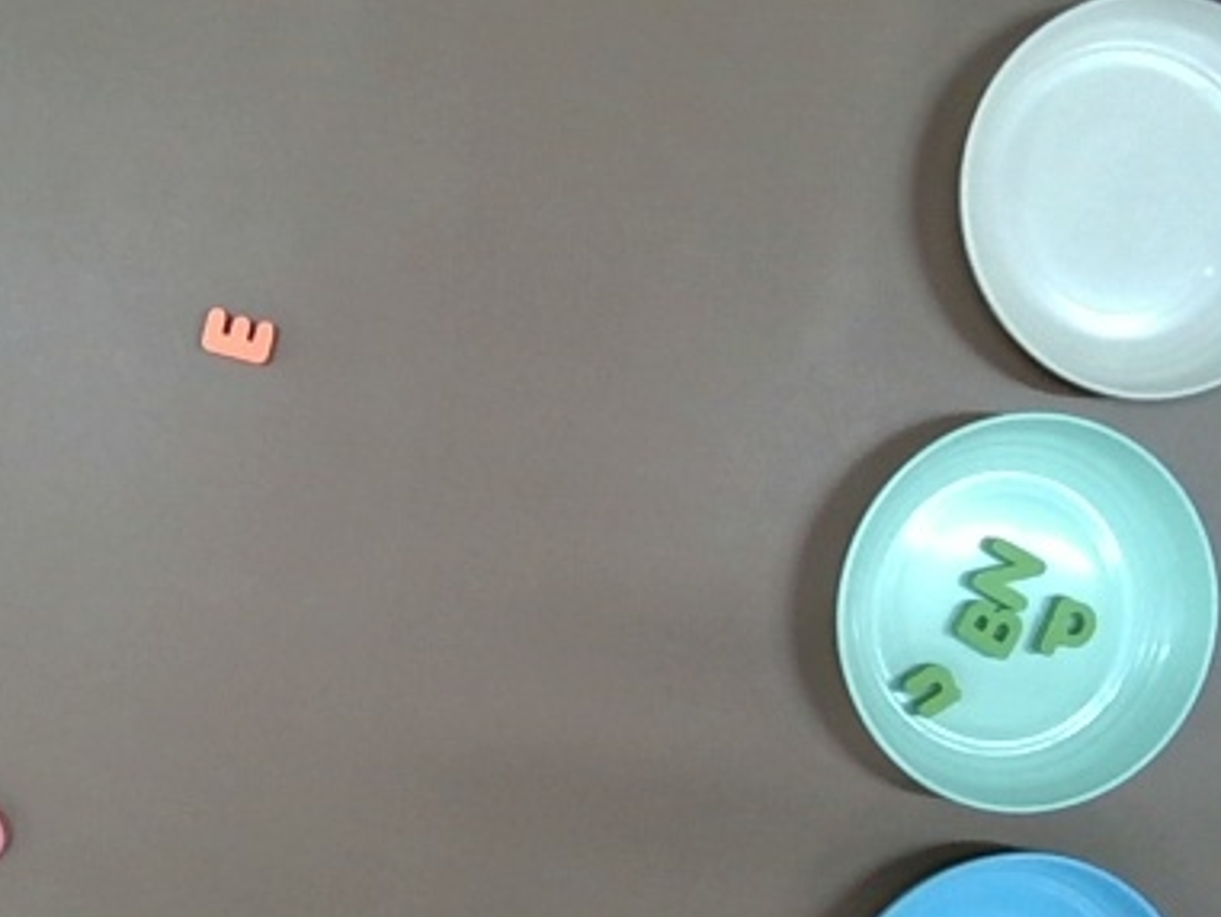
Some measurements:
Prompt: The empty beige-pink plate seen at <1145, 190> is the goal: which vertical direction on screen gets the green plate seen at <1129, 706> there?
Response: up

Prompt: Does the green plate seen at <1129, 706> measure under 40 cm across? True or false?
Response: true

